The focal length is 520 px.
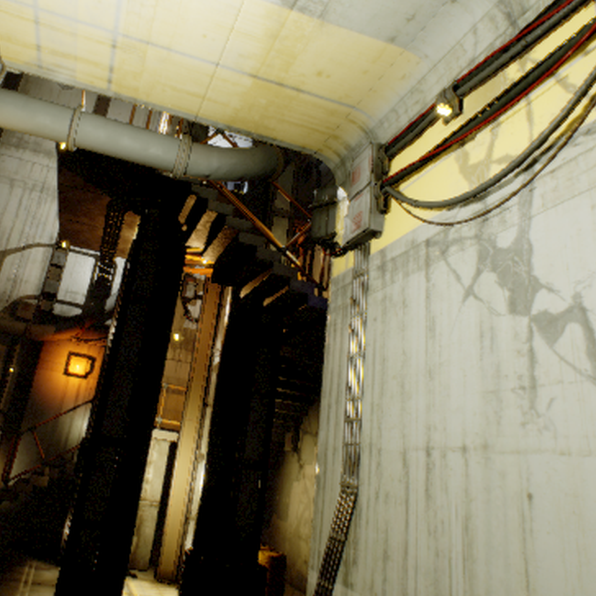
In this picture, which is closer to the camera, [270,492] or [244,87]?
[244,87]

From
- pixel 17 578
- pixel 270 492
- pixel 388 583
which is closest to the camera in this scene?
pixel 388 583

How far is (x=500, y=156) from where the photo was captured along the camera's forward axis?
176 inches

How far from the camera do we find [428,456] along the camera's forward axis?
4.58 m

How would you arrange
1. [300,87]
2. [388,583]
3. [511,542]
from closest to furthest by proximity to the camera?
[511,542] < [388,583] < [300,87]

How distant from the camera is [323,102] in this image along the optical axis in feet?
20.7

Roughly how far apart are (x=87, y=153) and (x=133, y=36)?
4.79 metres

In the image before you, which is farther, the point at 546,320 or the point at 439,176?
the point at 439,176

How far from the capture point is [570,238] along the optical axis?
146 inches

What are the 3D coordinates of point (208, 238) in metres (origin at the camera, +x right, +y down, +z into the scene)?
(-1.99, -1.34, 11.23)

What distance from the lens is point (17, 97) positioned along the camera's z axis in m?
6.08

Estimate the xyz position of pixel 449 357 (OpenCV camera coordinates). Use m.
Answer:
(1.18, 0.46, 4.57)

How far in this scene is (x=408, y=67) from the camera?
223 inches

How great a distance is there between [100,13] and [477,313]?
470cm

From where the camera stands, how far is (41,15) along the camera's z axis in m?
5.11

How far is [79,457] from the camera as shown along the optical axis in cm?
1009

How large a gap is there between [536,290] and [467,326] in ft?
2.25

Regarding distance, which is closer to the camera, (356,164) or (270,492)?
(356,164)

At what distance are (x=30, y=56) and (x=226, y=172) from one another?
115 inches

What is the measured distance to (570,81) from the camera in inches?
156

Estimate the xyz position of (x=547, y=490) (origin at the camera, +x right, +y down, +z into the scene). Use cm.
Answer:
(144, 112, 353)

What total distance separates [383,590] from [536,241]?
3084 millimetres

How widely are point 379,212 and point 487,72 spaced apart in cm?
175
